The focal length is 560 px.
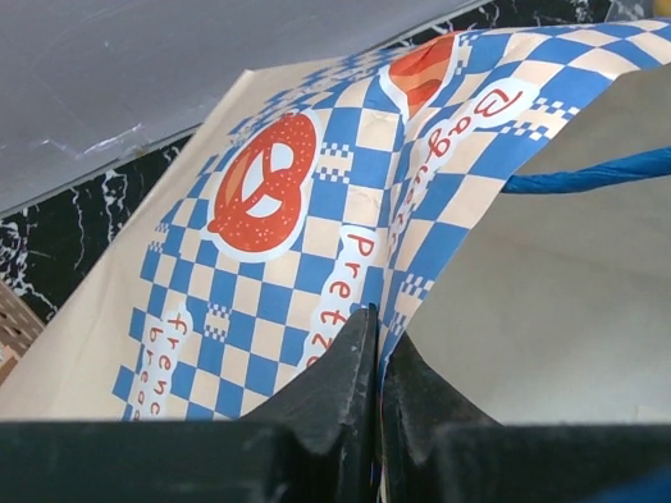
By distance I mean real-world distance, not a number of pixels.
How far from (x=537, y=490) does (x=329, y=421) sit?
51 millimetres

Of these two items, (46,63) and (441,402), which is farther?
(46,63)

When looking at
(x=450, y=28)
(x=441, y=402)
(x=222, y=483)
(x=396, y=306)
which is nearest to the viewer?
(x=222, y=483)

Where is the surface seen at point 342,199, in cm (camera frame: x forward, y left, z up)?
(16.9, -0.2, 1.6)

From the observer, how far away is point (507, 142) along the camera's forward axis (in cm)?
12.1

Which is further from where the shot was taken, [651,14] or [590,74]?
[651,14]

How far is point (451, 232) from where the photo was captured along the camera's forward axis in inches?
4.53

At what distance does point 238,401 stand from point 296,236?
5.3 centimetres

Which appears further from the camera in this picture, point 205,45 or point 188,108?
point 188,108

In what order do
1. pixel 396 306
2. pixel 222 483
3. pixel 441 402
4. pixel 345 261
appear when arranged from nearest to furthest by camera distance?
pixel 222 483 < pixel 441 402 < pixel 396 306 < pixel 345 261

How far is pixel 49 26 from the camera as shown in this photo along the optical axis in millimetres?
440

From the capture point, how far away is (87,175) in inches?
20.91

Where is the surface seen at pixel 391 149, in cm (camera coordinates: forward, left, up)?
(16.6, -1.7, 3.1)

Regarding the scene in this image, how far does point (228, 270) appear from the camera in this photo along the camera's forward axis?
7.23 inches

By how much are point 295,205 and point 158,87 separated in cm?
38.7

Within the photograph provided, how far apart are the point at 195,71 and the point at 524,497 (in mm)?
524

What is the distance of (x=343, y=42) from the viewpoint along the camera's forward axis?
1.726ft

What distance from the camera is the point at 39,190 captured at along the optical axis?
0.535 metres

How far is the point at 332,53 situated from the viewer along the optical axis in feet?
1.743

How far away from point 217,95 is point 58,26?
0.455 ft

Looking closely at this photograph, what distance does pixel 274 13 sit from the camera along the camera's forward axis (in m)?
0.485

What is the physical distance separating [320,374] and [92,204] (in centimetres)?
47.2

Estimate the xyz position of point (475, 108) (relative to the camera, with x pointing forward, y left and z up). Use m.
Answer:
(0.136, -0.035, 0.036)
